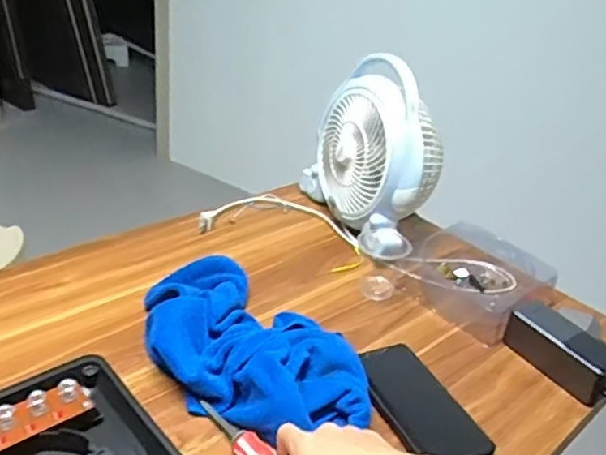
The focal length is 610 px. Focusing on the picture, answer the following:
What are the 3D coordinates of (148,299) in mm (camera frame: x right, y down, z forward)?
(-178, 84, 725)

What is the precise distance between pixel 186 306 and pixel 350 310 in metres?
0.21

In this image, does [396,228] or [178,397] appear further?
[396,228]

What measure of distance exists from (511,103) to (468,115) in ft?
0.41

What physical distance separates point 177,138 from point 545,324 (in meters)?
2.39

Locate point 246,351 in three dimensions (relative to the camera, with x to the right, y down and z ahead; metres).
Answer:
(-0.056, 0.123, 0.616)

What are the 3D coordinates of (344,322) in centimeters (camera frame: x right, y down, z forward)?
(5.1, 11.6, 75.0)

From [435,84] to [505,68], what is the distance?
0.794 feet

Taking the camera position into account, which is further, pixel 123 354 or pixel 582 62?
pixel 582 62

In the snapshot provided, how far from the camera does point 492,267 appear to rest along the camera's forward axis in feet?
2.90

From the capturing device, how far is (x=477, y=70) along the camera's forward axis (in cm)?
116.7

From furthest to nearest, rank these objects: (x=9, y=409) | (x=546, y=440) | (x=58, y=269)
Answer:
(x=58, y=269), (x=546, y=440), (x=9, y=409)

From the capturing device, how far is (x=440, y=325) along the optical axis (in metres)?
0.77

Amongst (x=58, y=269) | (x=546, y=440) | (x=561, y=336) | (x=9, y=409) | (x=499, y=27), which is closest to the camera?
(x=9, y=409)

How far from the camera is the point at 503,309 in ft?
2.44

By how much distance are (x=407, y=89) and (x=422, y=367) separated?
0.39m

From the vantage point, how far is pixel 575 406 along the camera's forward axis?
64.9 cm

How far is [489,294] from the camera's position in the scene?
823 millimetres

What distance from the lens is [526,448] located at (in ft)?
1.96

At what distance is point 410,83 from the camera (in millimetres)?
848

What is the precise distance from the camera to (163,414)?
598 mm

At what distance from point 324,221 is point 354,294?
0.667ft
